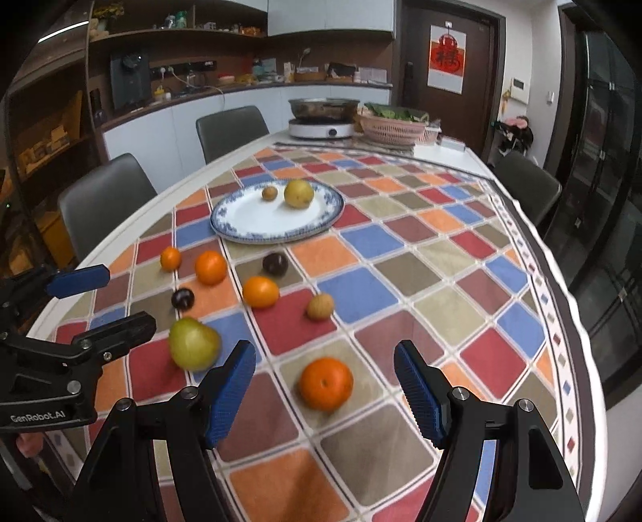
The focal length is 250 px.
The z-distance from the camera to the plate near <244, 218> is 38 cm.
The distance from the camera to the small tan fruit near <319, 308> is 23 cm.
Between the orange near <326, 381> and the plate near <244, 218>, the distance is 30 cm.
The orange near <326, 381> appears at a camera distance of 16 cm.
